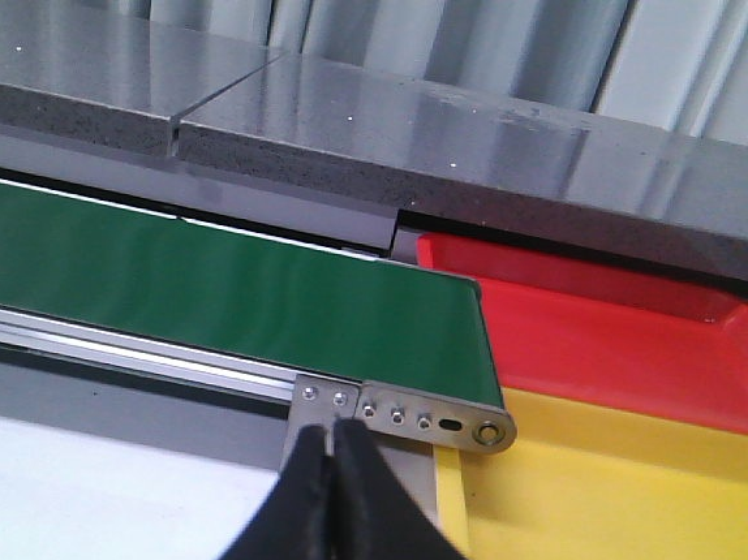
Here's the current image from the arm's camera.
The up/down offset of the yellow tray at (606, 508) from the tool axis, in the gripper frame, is 174 millimetres down.
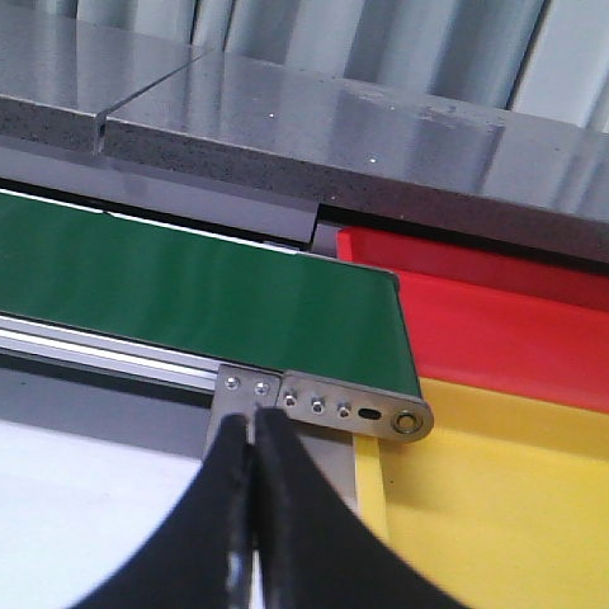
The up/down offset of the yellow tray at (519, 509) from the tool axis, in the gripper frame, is 173 millimetres down.
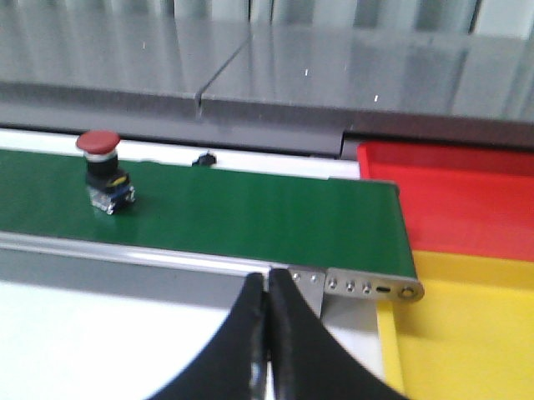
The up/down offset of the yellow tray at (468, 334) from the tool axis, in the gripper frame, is 185 millimetres down.
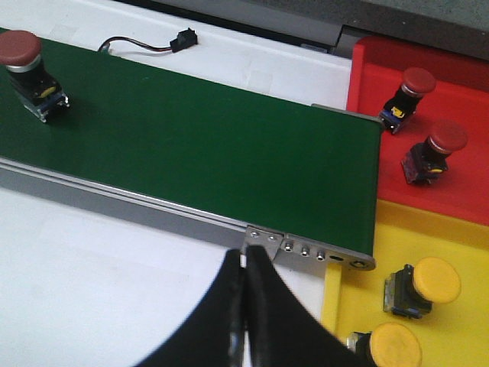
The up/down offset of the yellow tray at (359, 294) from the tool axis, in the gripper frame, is 168 millimetres down.
